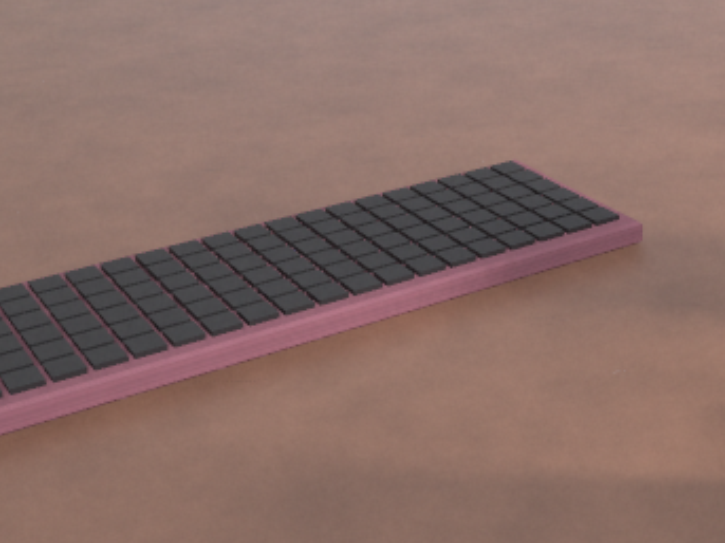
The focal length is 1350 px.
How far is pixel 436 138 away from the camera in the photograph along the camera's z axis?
0.945 m

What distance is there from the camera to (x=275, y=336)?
26.19 inches

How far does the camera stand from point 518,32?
1.189 meters

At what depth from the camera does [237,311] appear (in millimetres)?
678

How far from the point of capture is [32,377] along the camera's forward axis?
2.068 feet

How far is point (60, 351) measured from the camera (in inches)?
25.64

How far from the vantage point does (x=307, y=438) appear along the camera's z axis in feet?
1.955

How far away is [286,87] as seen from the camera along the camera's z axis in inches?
42.37

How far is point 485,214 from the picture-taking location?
0.769 m
